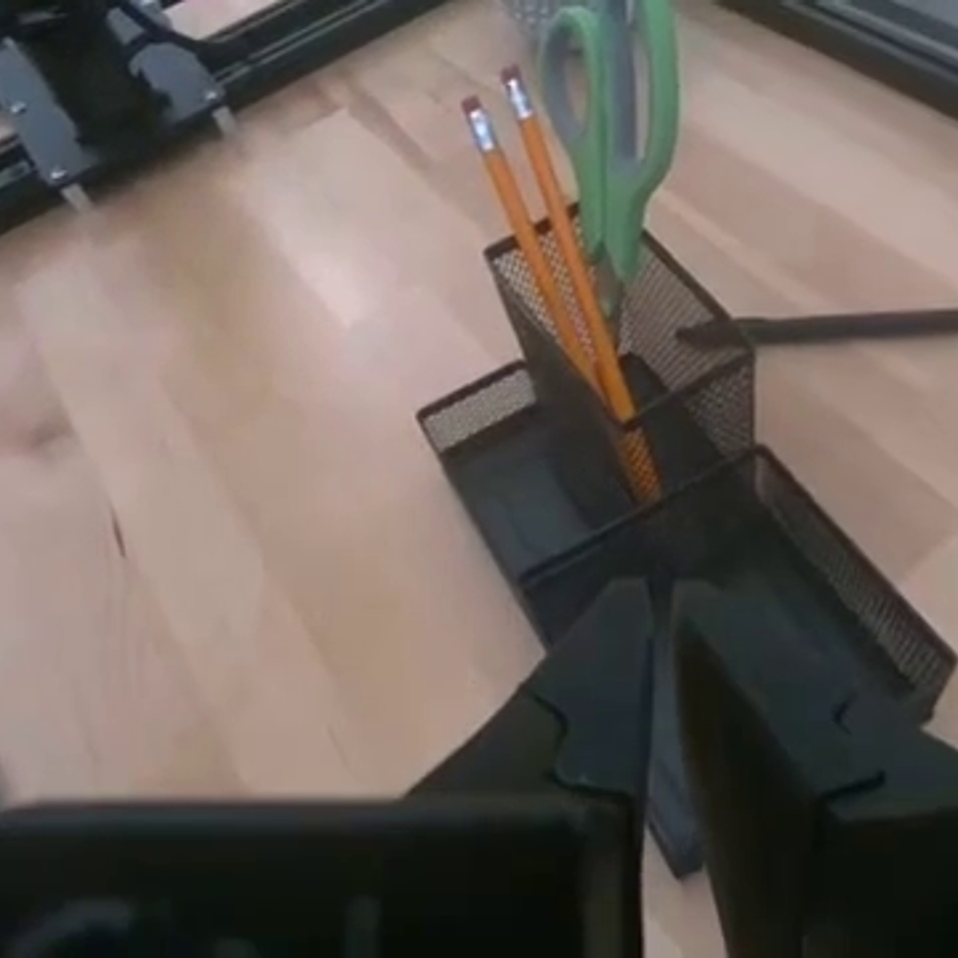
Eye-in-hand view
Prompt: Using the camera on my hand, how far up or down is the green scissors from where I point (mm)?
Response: 50 mm up.

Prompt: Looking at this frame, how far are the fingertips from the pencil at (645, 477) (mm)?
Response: 202 mm.

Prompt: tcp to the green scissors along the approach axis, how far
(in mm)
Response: 235 mm.

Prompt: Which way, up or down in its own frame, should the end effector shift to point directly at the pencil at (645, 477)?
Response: Down.

